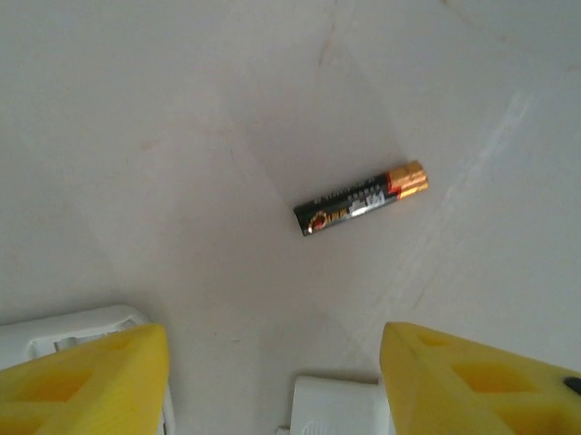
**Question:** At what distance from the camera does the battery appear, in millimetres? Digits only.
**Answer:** 122

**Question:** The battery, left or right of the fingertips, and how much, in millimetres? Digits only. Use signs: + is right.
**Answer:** 25

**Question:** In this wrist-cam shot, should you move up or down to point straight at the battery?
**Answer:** up

